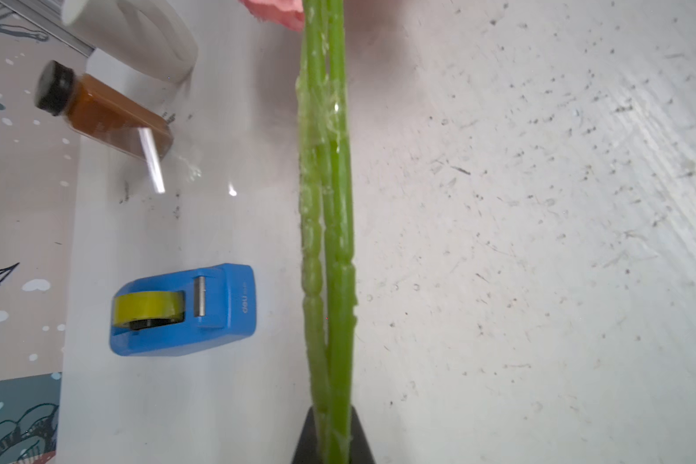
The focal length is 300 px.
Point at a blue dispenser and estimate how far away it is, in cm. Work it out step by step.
Location: (182, 311)
Opposite edges: (111, 325), (255, 300)
Apparent size = sqrt((255 - 111)^2 + (325 - 300)^2) = 146 px
Physical size: about 10.4 cm
Depth = focal length * physical size / apparent size = 300 * 10.4 / 146 = 21.4 cm
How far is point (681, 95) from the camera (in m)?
0.13
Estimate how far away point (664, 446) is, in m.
0.11
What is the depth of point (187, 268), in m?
0.28
